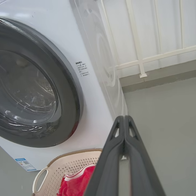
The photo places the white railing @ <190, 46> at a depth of 118 cm.
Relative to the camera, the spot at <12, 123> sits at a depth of 62 cm.
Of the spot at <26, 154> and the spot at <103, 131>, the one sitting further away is the spot at <26, 154>.
